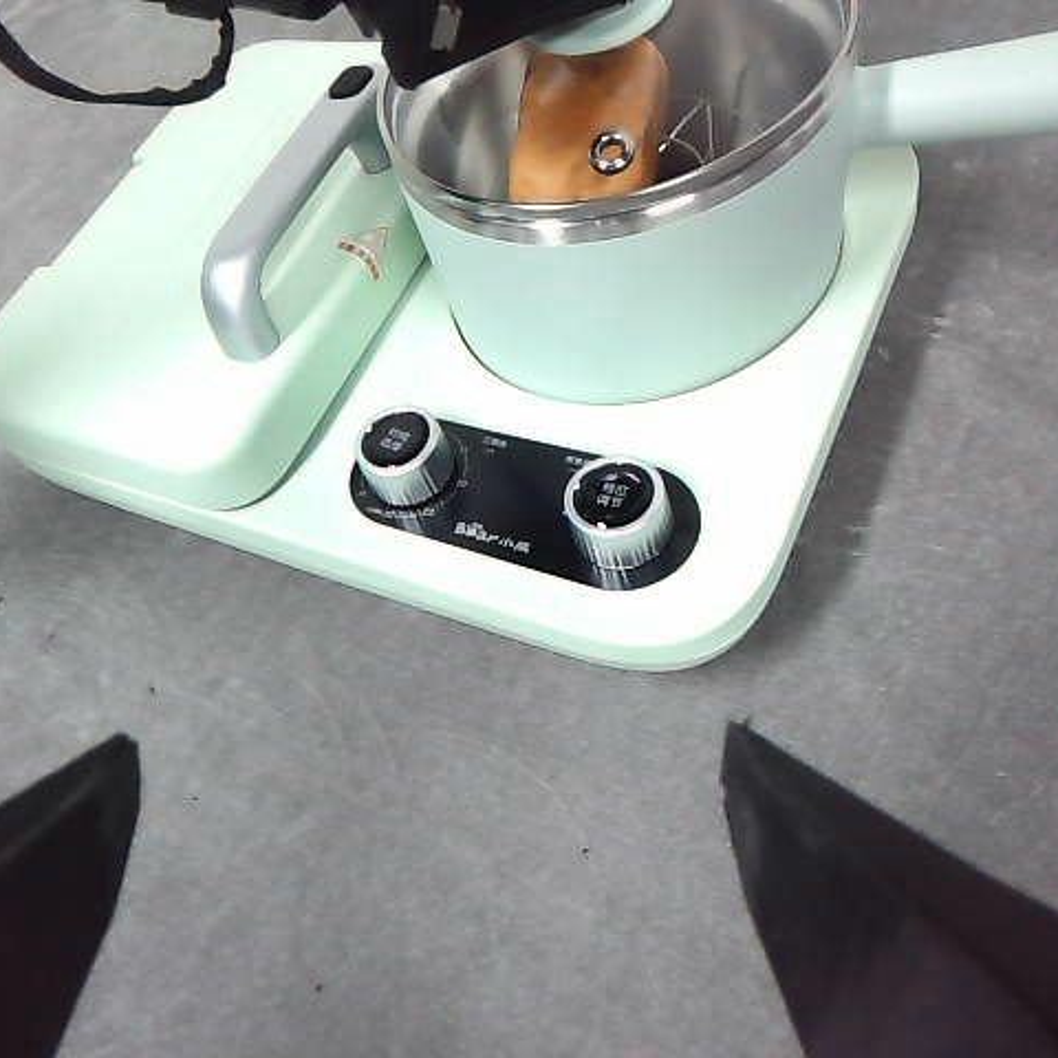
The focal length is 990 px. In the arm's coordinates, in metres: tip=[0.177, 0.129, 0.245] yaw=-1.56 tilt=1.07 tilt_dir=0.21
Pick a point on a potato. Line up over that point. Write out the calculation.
Potato: pixel (587, 115)
Spot straight below the gripper: below the image
Offset right in the image: about 0.027 m
Offset up in the image: about 0.257 m
Image right, in the arm's axes = (cos(yaw), sin(yaw)) = (cos(-1.56), sin(-1.56)) = (0.011, -1.000)
Image up, in the arm's axes = (-sin(yaw), cos(yaw)) = (1.000, 0.011)
Move = offset right * image right + offset up * image up = 0.027 * (0.011, -1.000) + 0.257 * (1.000, 0.011) = (0.257, -0.024) m
Goal = tip + move = (0.177, 0.129) + (0.257, -0.024) = (0.434, 0.105) m
Distance to move = sqrt(0.257^2 + (-0.024)^2) = 0.258 m
Lined up to begin with (within 0.02 m)? 0.258 >= 0.02, so no
